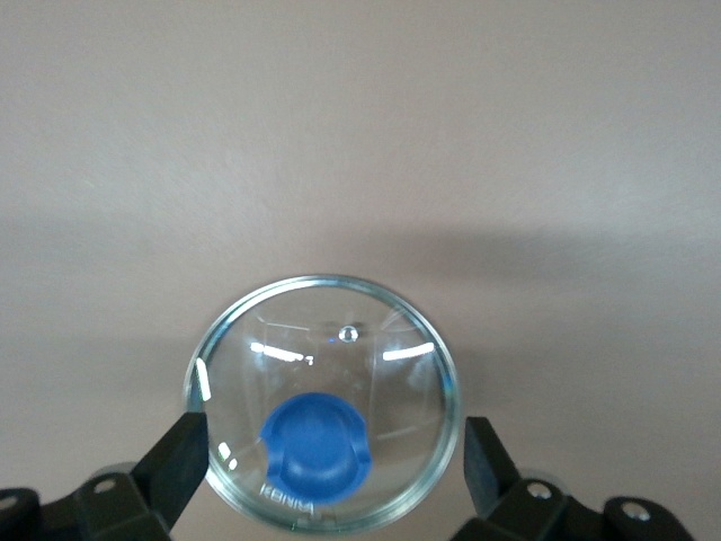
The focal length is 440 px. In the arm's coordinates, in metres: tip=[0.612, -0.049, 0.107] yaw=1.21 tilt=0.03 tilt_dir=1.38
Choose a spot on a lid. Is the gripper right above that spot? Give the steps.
Lid: pixel (321, 378)
Spot straight below the gripper: (343, 360)
Gap right in the image: about -0.014 m
Gap up in the image: about -0.012 m
Image right, in the arm's axes = (cos(yaw), sin(yaw)) = (cos(1.21), sin(1.21)) = (0.353, 0.936)
Image up, in the arm's axes = (-sin(yaw), cos(yaw)) = (-0.936, 0.353)
Move = gap right * image right + gap up * image up = -0.014 * (0.353, 0.936) + (-0.012) * (-0.936, 0.353) = (0.006, -0.017) m
New position = tip + move = (0.612, -0.049) + (0.006, -0.017) = (0.618, -0.066) m
Distance to move = sqrt(0.006^2 + (-0.017)^2) = 0.018 m
Lined up (within 0.02 m)? 0.018 < 0.02, so yes
